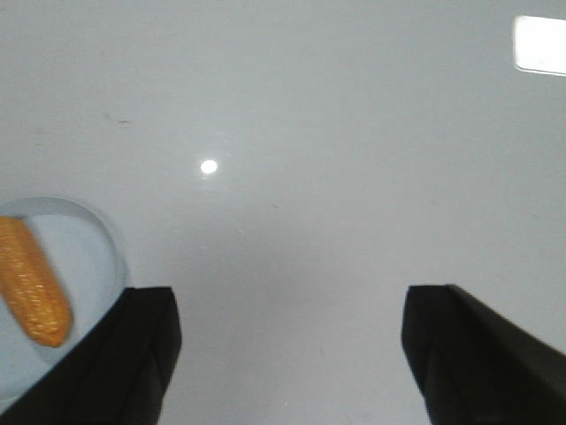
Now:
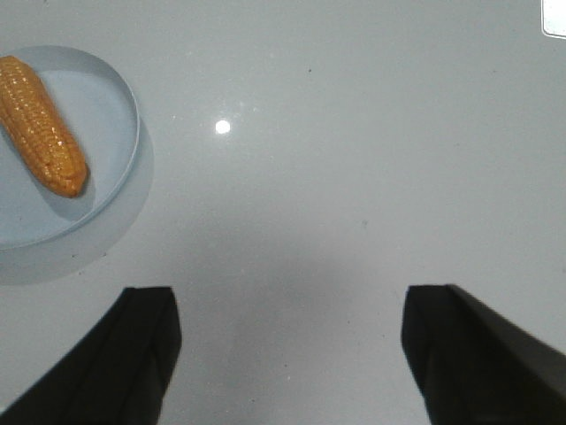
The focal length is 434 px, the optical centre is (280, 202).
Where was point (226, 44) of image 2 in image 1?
[196, 184]
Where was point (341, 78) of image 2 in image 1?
[298, 214]
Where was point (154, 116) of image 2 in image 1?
[131, 257]
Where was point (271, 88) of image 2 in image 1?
[235, 226]
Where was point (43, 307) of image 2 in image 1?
out of view
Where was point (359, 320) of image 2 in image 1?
out of view
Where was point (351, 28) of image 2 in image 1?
[305, 165]
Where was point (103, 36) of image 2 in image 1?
[84, 180]
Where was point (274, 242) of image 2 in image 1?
[240, 379]
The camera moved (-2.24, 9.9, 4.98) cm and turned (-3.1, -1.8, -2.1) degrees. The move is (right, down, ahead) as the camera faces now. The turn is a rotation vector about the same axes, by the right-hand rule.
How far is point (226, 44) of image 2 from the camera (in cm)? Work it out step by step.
Same point in image 1: (196, 184)
Lens distortion: small
Without the rotation = (196, 184) rotated by (3.1, 1.8, 2.1) degrees = (211, 158)
Disparity in y = 158 - 44 = 114 px
Pixels from centre = 158 - 202 = -44 px
Depth = (focal length * move down - pixels from centre * move ahead) / disparity = (434 * 9.9 - (-44) * 4.98) / 114 = (4296.6 - (-219.12)) / 114 = 4515.72 / 114 = 39.6 cm
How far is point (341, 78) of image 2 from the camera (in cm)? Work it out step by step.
Same point in image 1: (298, 214)
Lens distortion: small
Without the rotation = (298, 214) rotated by (3.1, 1.8, 2.1) degrees = (312, 191)
Disparity in y = 191 - 78 = 113 px
Pixels from centre = 191 - 202 = -11 px
Depth = (focal length * move down - pixels from centre * move ahead) / disparity = (434 * 9.9 - (-11) * 4.98) / 113 = (4296.6 - (-54.78)) / 113 = 4351.38 / 113 = 38.5 cm
